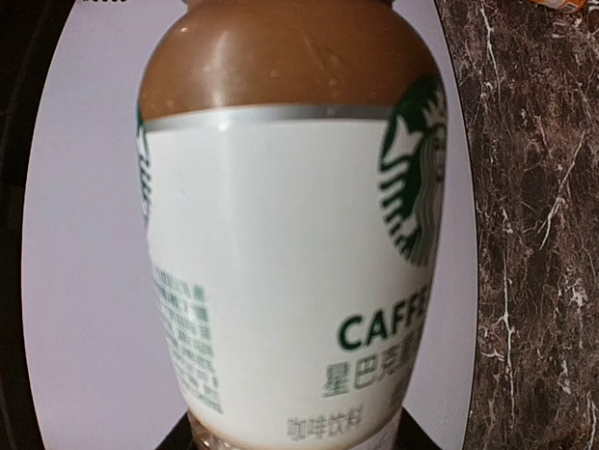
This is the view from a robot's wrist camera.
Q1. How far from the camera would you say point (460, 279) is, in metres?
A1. 0.561

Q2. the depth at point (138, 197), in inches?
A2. 22.0

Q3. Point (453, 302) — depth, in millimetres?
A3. 557

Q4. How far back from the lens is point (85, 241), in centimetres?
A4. 55.1

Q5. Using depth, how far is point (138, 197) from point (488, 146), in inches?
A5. 24.7

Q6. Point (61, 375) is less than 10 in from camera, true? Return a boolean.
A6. false

